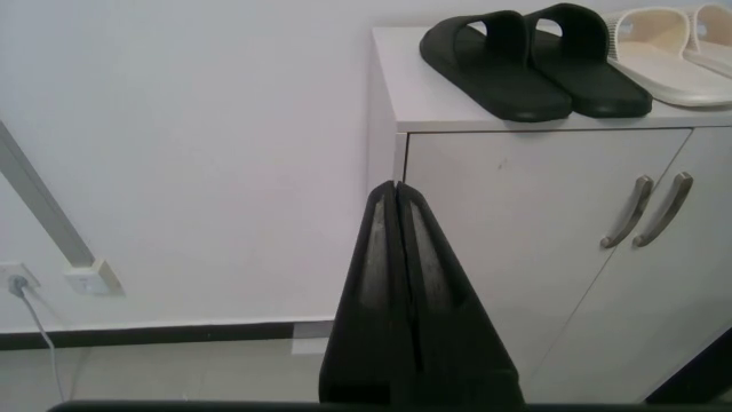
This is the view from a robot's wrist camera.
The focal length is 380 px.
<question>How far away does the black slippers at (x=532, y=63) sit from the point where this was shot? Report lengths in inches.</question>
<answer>12.7</answer>
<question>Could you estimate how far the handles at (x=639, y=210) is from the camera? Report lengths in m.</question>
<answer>0.324</answer>
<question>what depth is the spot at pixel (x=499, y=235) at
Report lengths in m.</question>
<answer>0.342</answer>
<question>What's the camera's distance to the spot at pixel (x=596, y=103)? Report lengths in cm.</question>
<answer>26.8</answer>
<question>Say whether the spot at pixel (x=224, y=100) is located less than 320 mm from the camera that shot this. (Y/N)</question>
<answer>N</answer>
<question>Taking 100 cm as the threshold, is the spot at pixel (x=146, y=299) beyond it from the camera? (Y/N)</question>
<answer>N</answer>
